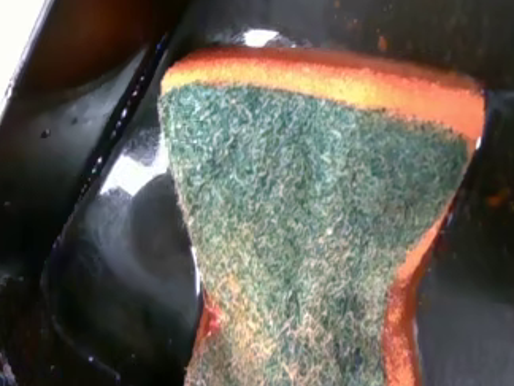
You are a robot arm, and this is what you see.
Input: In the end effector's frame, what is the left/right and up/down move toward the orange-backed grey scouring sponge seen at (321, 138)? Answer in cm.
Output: Right 0.3 centimetres and up 3.1 centimetres.
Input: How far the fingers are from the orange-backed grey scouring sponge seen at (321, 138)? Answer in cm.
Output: Around 3.3 centimetres.
